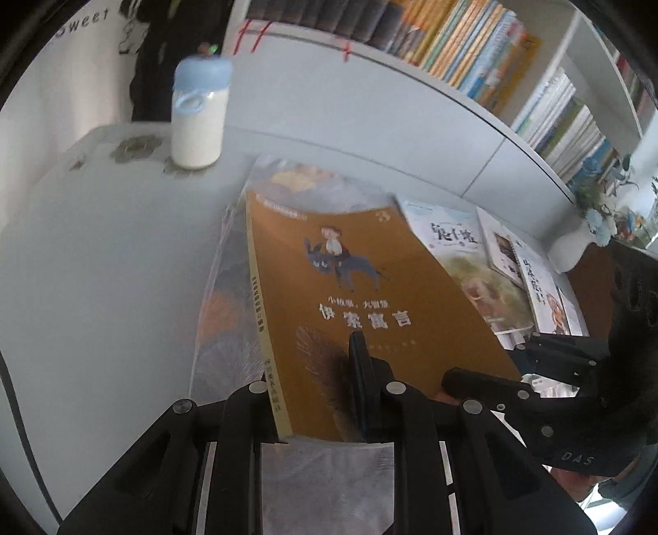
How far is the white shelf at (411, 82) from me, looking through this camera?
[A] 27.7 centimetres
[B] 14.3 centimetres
[A]
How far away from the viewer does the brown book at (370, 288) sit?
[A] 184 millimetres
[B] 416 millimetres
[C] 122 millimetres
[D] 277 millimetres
[A]
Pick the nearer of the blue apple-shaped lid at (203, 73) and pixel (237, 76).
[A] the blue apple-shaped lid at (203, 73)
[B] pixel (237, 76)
[A]
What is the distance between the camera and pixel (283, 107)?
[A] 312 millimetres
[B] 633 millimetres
[A]
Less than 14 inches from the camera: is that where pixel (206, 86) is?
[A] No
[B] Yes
[B]
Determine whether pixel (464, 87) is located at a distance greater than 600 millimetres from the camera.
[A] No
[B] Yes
[A]
